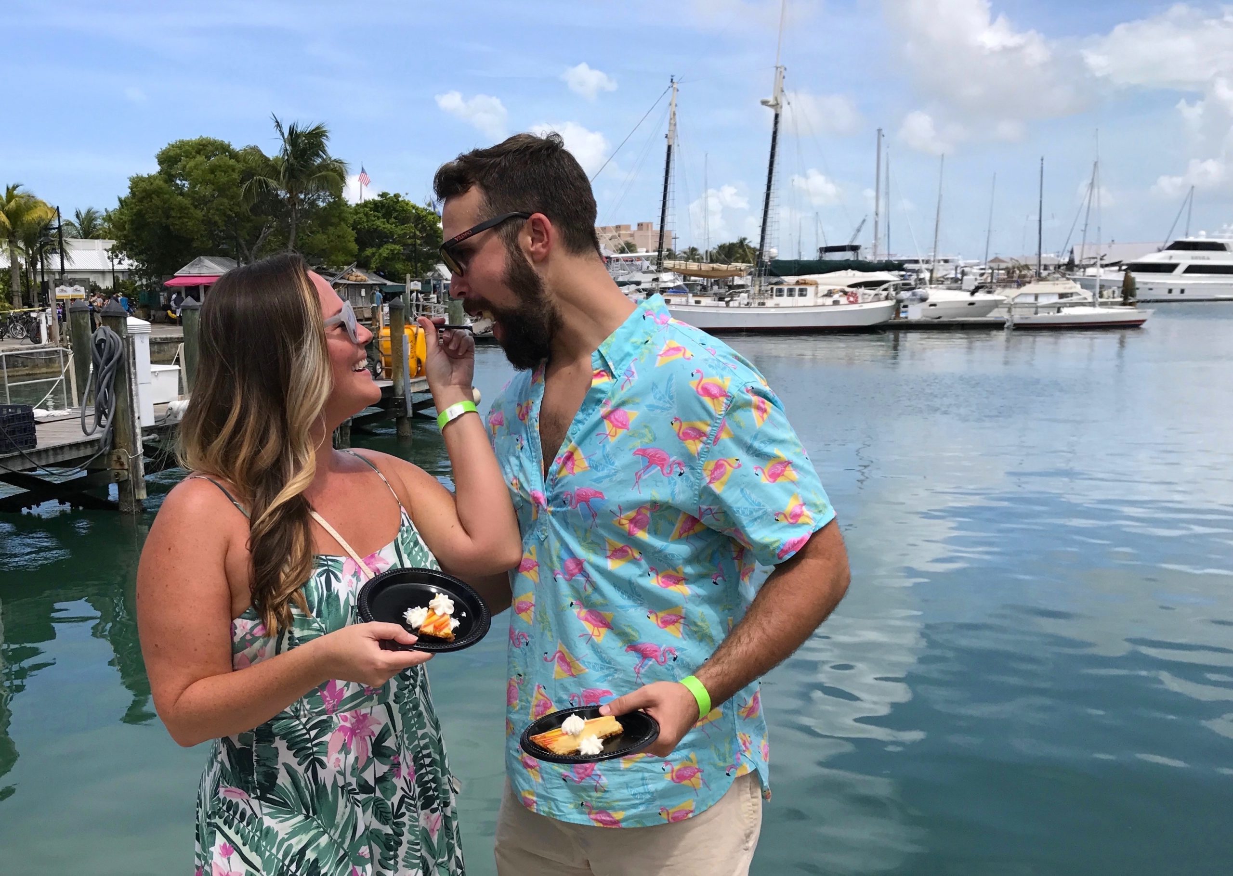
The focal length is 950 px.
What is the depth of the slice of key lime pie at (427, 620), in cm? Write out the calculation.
Endpoints: (405, 621), (459, 621)
Real span: about 10.3 cm
Span in pixels = 459 - 405 = 54 px
Distance from the camera = focal length * real span / span in pixels = 950 * 10.3 / 54 = 181.2 cm
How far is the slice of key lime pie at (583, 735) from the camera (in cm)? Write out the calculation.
Endpoints: (532, 736), (620, 733)
Real span: about 15.1 cm
Span in pixels = sqrt((620 - 532)^2 + (736 - 733)^2) = 88 px
Distance from the camera = focal length * real span / span in pixels = 950 * 15.1 / 88 = 163.0 cm
